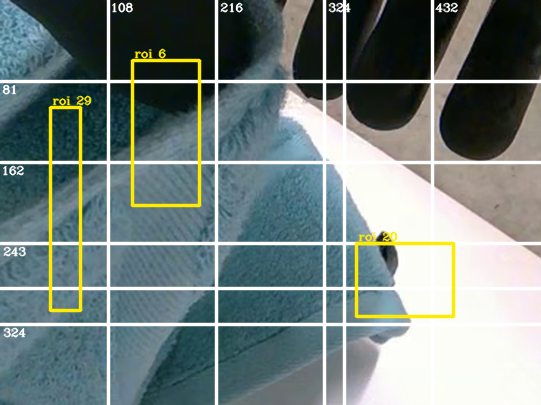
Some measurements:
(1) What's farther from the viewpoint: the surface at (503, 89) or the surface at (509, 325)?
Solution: the surface at (509, 325)
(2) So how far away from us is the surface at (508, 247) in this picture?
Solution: around 565 millimetres
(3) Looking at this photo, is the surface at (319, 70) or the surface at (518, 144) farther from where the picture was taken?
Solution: the surface at (518, 144)
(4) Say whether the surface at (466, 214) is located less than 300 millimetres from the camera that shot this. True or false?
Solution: false
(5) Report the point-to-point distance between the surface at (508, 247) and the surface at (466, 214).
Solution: around 50 millimetres
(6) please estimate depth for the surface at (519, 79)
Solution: around 114 millimetres
